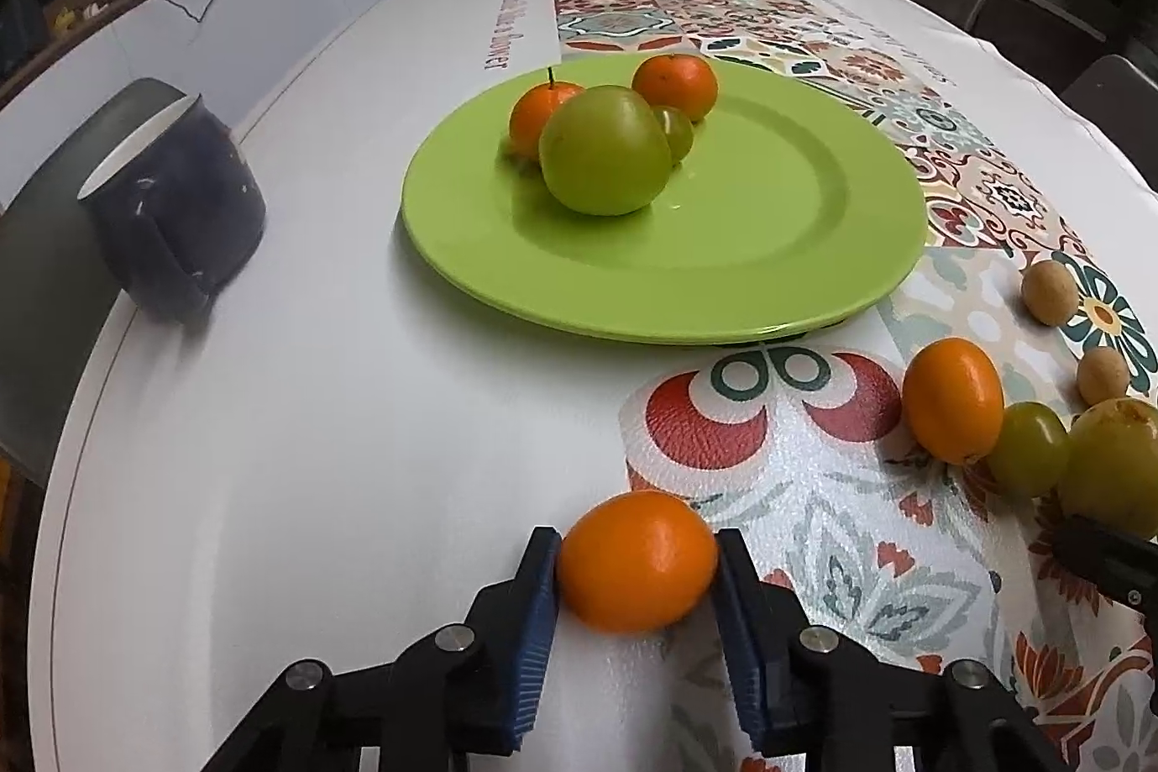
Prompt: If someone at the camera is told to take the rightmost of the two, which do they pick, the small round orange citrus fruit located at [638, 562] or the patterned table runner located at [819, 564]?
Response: The patterned table runner.

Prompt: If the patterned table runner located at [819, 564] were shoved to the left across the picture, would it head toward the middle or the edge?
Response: The middle.

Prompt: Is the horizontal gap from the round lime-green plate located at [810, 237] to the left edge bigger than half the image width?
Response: Yes.

